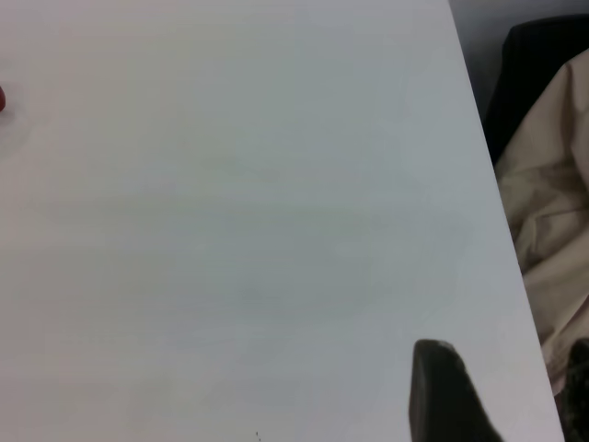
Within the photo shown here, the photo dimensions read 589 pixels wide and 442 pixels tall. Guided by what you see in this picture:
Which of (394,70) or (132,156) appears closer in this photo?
(132,156)

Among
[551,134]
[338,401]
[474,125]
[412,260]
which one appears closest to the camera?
[338,401]

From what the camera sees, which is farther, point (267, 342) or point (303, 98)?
point (303, 98)

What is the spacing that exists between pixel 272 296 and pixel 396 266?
112 mm

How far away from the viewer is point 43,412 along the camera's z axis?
1.330 ft

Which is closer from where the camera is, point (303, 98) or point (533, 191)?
point (303, 98)

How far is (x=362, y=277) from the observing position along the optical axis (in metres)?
0.480

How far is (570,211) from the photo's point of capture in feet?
2.242

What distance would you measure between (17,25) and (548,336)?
662mm

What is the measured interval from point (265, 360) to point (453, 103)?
33.9cm

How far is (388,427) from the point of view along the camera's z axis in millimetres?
419

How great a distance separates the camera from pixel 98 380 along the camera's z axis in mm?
420

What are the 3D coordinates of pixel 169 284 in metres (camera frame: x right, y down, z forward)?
(-0.099, 0.048, 0.464)

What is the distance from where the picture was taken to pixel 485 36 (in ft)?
2.922

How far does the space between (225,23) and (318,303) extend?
345mm

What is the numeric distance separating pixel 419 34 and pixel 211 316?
15.98 inches

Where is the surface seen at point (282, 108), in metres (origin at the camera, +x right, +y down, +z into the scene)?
(-0.008, -0.120, 0.570)

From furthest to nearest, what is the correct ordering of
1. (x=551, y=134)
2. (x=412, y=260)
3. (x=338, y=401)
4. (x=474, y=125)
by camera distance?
1. (x=551, y=134)
2. (x=474, y=125)
3. (x=412, y=260)
4. (x=338, y=401)

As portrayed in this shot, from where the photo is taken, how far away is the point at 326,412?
421mm

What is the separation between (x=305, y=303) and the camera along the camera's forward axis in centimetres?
46.4

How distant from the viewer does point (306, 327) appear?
45.4 centimetres

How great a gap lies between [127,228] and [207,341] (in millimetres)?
125

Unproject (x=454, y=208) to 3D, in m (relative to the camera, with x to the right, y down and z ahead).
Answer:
(0.154, -0.016, 0.525)
